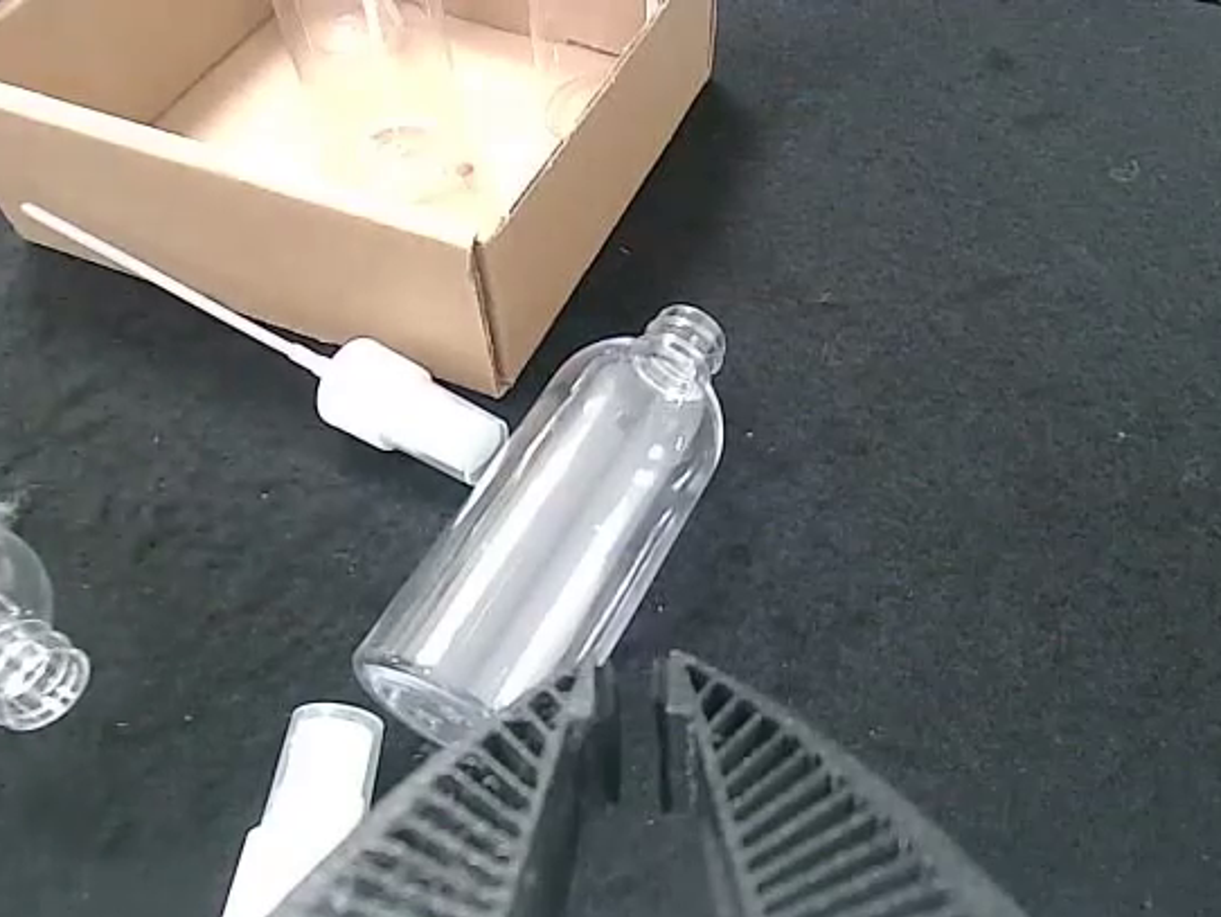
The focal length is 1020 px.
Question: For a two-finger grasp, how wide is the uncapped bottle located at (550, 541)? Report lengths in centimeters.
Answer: 4.1 cm

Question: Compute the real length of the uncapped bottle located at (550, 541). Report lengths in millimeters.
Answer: 109 mm

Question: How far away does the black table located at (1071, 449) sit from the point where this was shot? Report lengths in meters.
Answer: 0.248 m

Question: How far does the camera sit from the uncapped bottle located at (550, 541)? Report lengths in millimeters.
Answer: 194 mm

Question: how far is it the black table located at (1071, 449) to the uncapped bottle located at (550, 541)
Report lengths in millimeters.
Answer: 132 mm

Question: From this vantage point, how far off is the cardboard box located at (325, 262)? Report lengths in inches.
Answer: 9.3 in

